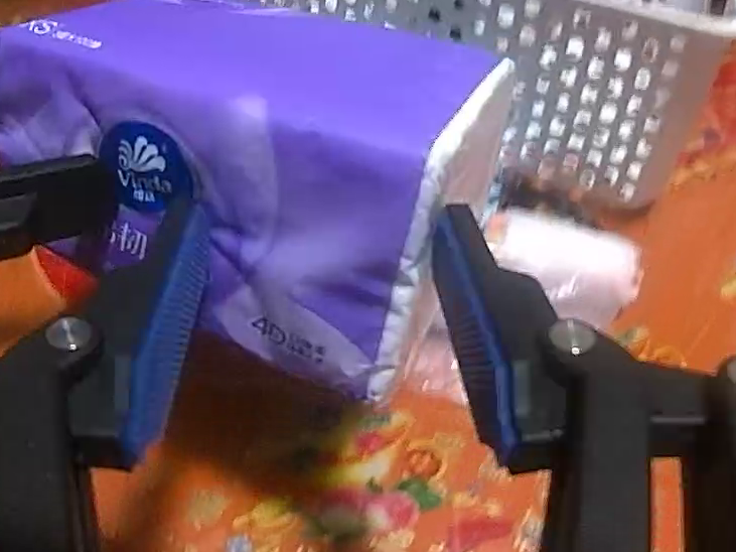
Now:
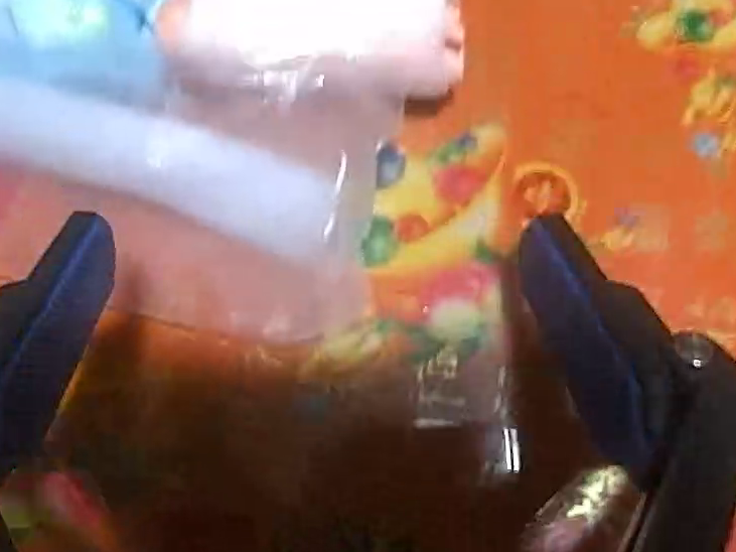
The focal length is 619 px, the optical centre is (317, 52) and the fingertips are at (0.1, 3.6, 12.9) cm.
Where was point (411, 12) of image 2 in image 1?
[618, 261]
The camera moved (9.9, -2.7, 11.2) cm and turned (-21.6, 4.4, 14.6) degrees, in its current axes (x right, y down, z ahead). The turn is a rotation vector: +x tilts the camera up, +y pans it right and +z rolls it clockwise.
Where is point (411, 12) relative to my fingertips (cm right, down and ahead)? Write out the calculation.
In image 1: (618, 261)
Lens distortion: too large to triangulate
Depth by eye ≈ 14.8 cm
Right of the camera = (x - centre x) · depth / focal length = (411 - 317) · 14.8 / 619 = 2.2 cm
Down from the camera = (y - centre y) · depth / focal length = (12 - 52) · 14.8 / 619 = -1.0 cm
From the fingertips = (right, down, depth) - fingertips = (2.2, -1.0, 14.8) - (0.1, 3.6, 12.9) = (2.1, -4.6, 1.9) cm
Between the fingers? no
